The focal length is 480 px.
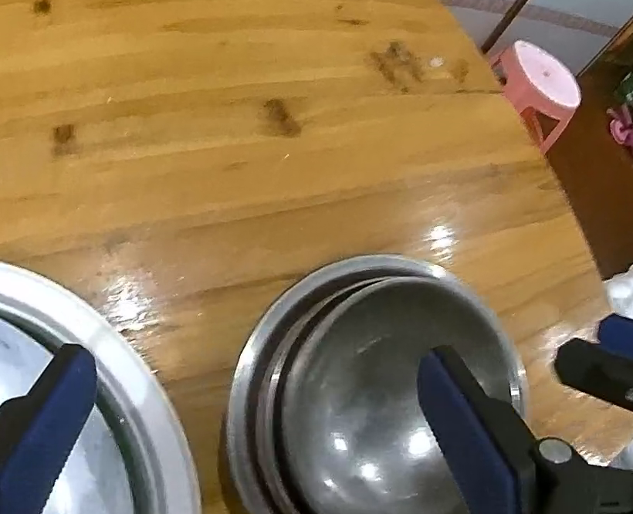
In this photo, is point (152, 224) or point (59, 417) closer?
point (59, 417)

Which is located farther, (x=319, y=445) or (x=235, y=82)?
(x=235, y=82)

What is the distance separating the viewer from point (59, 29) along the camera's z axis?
0.273m

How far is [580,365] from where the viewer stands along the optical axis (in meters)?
0.159

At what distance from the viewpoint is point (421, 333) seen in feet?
0.625

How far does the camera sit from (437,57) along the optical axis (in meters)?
0.391

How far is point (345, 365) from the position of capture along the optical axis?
0.174m

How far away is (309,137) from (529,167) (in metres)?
0.201

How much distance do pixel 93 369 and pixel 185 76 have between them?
0.775ft

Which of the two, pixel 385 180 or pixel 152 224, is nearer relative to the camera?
pixel 152 224

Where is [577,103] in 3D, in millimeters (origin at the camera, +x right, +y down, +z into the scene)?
(763, -418, 1163)

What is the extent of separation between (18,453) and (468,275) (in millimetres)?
283

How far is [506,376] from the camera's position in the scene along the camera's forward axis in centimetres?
20.2

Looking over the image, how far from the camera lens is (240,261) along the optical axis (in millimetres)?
256

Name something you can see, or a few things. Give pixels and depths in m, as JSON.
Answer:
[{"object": "wooden table", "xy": [131, 103], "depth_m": 0.269}]

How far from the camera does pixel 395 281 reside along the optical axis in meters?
0.187

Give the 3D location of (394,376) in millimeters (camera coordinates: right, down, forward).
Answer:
(31, 47, 182)

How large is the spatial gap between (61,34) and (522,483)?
0.352 meters
